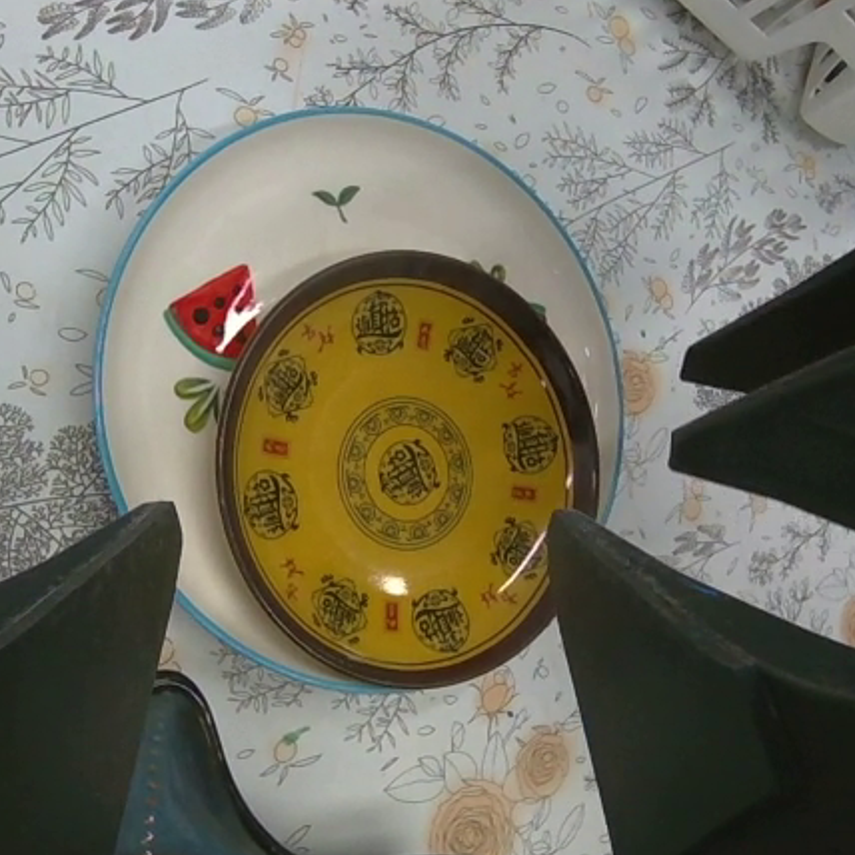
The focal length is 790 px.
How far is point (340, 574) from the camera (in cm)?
26.8
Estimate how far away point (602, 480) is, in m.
0.312
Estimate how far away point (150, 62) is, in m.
0.278
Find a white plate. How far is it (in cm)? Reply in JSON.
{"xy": [430, 194], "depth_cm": 29.9}
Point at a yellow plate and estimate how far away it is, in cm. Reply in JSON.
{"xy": [408, 434], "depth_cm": 28.5}
